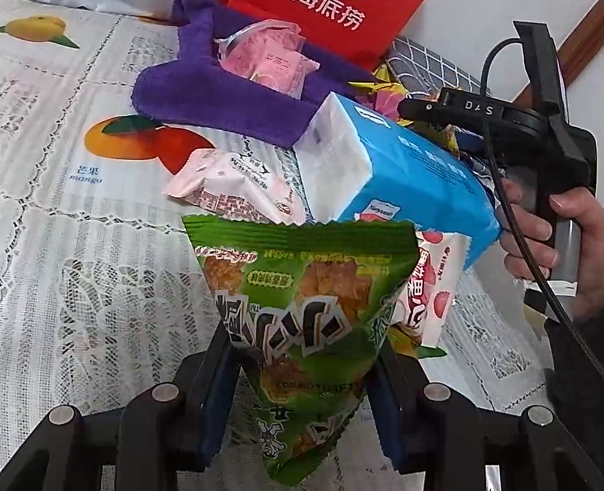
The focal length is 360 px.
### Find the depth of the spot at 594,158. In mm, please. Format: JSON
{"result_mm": 170}

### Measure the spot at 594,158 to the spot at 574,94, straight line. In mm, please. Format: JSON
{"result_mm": 664}

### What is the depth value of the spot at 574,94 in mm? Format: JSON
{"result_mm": 584}

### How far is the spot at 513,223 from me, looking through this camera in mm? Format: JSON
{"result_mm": 200}

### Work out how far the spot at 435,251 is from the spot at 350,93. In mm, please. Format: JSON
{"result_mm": 290}

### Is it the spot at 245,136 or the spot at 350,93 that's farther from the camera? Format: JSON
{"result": "spot at 350,93"}

